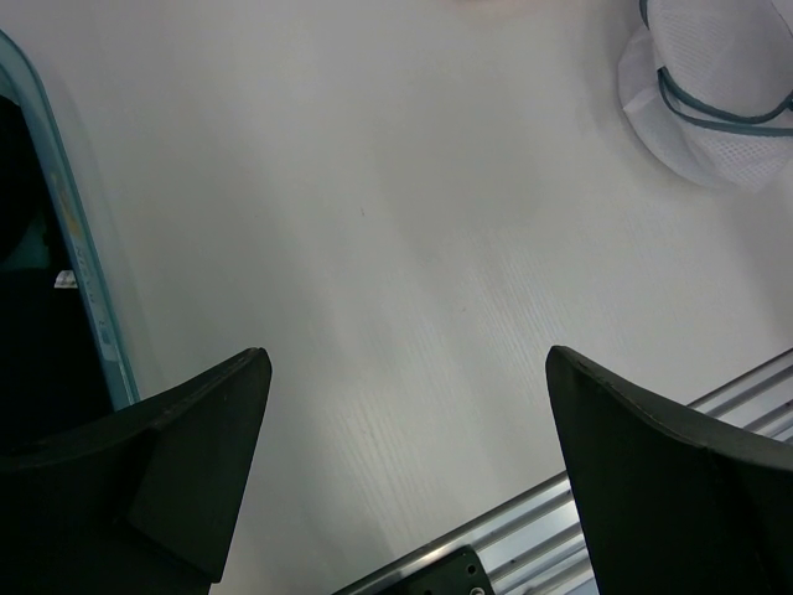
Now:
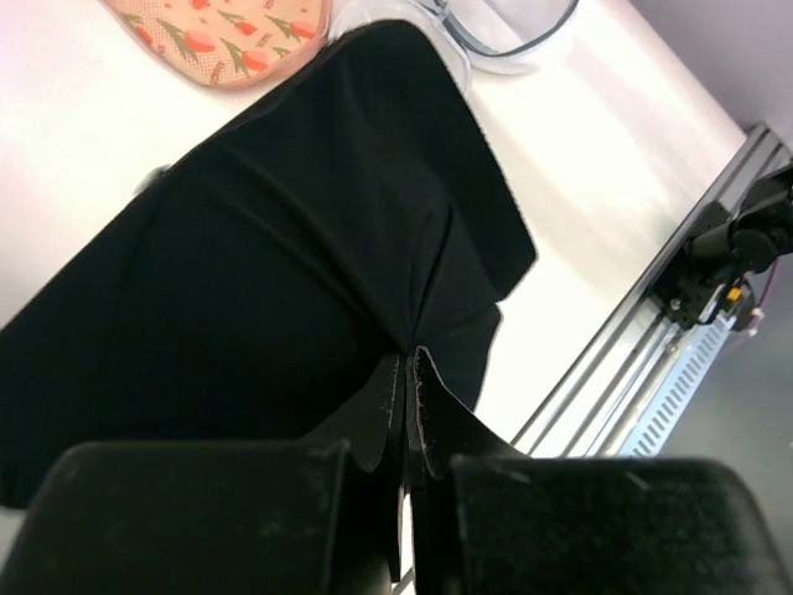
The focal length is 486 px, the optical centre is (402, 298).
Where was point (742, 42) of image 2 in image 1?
out of view
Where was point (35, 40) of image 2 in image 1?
out of view
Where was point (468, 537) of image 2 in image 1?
on the gripper
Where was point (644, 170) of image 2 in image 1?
out of view
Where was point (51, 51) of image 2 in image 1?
out of view
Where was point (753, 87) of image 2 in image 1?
out of view
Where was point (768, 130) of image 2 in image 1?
out of view
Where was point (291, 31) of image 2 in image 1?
out of view
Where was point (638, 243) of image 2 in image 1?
out of view
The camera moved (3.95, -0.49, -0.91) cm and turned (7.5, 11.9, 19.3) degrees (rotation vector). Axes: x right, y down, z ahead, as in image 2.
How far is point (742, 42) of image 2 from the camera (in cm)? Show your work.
Match in image 1: out of view, so can't triangulate
Depth by eye: about 68.4 cm
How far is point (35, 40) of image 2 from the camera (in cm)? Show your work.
Match in image 1: out of view, so can't triangulate
Depth by eye: about 41.2 cm
